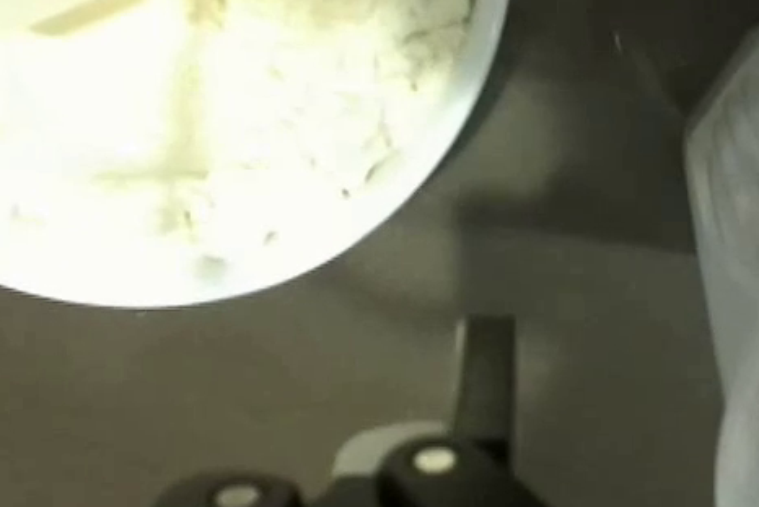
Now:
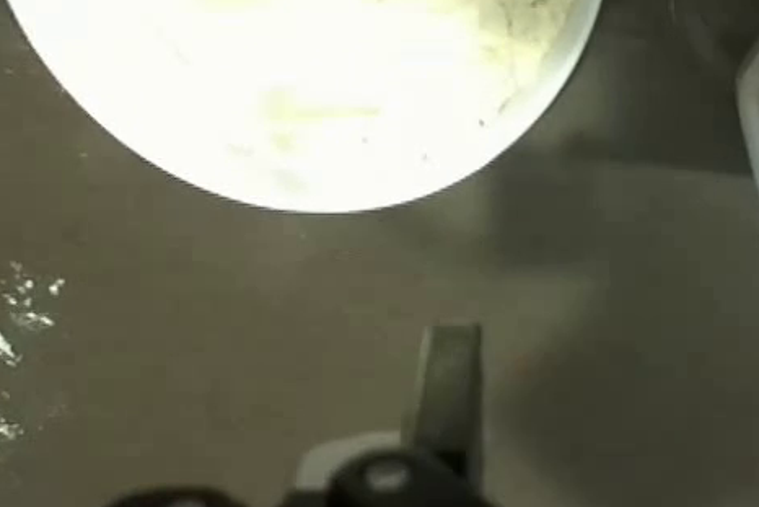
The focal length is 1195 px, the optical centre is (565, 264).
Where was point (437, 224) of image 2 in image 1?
[303, 305]
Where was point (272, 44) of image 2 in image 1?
[67, 84]
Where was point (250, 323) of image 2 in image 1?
[76, 423]
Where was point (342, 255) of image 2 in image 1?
[191, 342]
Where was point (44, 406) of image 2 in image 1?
out of view
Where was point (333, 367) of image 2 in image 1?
[181, 478]
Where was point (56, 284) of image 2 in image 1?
out of view
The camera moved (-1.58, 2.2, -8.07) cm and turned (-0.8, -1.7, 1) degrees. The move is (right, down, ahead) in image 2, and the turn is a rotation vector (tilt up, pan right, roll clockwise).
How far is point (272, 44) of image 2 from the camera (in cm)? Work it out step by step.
Match in image 1: (67, 84)
Lens distortion: small
Corrected for the turn = (67, 84) rotated by (0.8, 1.7, -1) degrees = (104, 77)
Disparity in x = 104 − 272 = -168 px
Pixels from centre = 104 − 565 = -461 px
Depth = (focal length × move right − pixels from centre × move ahead) ÷ disparity = (1195 × (-1.58) − (-461) × (-8.07)) ÷ (-168) = (-1888.1 − 3720.27) ÷ (-168) = -5608.37 ÷ (-168) = 33.4 cm
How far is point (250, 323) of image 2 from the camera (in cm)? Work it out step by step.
Match in image 1: (76, 423)
Lens distortion: small
Corrected for the turn = (76, 423) rotated by (0.8, 1.7, -1) degrees = (120, 412)
Disparity in x = 120 − 250 = -130 px
Pixels from centre = 120 − 565 = -445 px
Depth = (focal length × move right − pixels from centre × move ahead) ÷ disparity = (1195 × (-1.58) − (-445) × (-8.07)) ÷ (-130) = (-1888.1 − 3591.15) ÷ (-130) = -5479.25 ÷ (-130) = 42.1 cm
